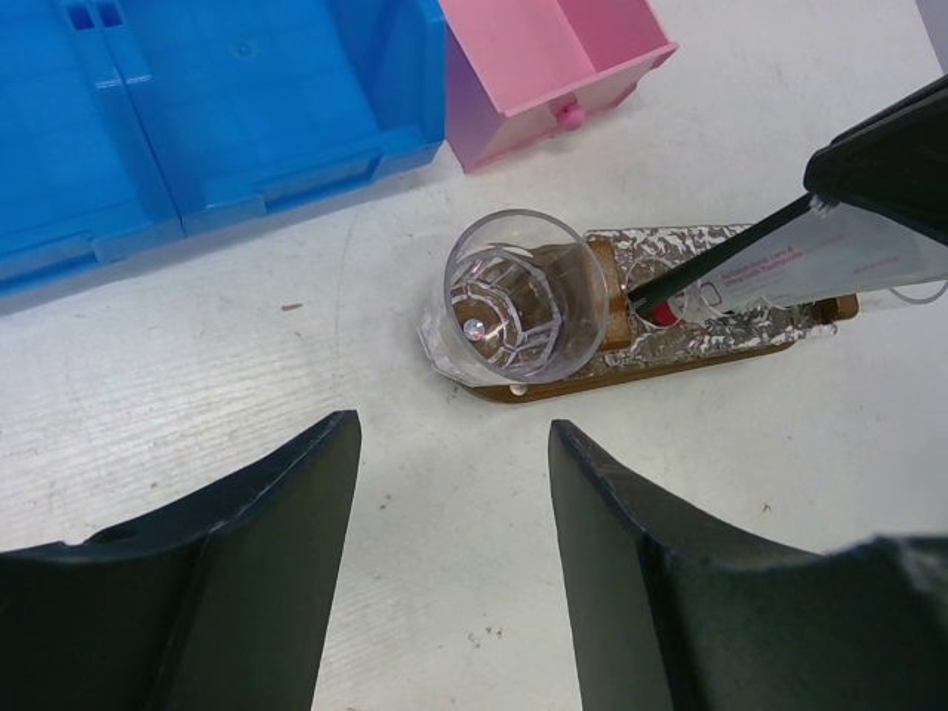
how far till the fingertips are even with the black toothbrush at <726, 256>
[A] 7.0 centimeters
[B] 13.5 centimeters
[B]

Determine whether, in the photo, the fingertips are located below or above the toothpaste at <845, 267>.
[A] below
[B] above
[A]

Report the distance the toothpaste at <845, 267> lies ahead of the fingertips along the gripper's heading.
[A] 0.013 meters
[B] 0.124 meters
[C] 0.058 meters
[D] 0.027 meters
[B]

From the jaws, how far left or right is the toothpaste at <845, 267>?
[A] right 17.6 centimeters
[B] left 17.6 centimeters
[A]

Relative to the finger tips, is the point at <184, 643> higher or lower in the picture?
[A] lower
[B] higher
[A]

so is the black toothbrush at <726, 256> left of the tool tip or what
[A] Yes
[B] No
[B]

